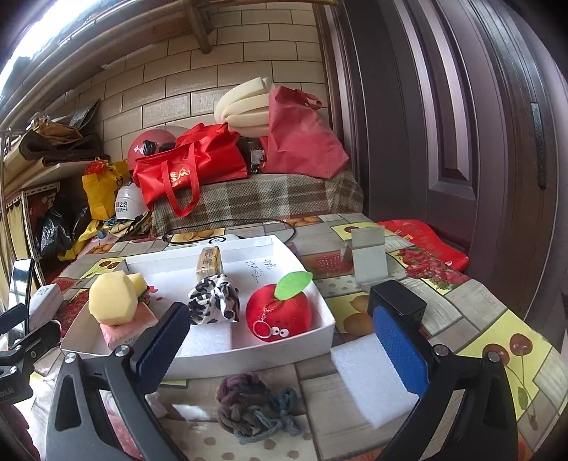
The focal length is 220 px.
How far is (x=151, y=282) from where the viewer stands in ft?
1.071

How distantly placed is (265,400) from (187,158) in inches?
27.22

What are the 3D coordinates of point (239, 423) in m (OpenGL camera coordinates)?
(-0.028, -0.121, -0.105)

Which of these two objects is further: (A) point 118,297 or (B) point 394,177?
(B) point 394,177

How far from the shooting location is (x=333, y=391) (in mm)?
150

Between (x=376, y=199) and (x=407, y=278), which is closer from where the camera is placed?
(x=407, y=278)

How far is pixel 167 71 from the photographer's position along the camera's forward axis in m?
0.744

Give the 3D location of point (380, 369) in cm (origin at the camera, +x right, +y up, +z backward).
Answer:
(8.1, -10.6, -14.4)

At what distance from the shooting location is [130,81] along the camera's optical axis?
0.714 m

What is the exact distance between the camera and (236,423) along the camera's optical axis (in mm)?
105

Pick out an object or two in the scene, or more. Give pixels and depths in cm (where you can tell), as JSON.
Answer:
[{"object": "white foam block", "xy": [369, 376], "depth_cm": 13.9}, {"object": "knotted grey-purple yarn cord", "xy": [249, 408]}, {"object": "red plush apple", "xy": [280, 312], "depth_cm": 19.3}, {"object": "fruit-print oilcloth", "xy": [472, 312]}, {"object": "white cardboard tray", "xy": [284, 346], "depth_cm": 16.8}]

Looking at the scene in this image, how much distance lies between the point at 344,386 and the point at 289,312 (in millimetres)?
86

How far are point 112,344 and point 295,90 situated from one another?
2.887ft

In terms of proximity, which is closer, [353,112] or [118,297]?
[118,297]

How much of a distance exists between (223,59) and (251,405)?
1233 millimetres

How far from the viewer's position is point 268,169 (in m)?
0.728

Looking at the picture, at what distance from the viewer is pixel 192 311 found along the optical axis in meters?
0.201

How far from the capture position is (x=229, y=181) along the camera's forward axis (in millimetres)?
703
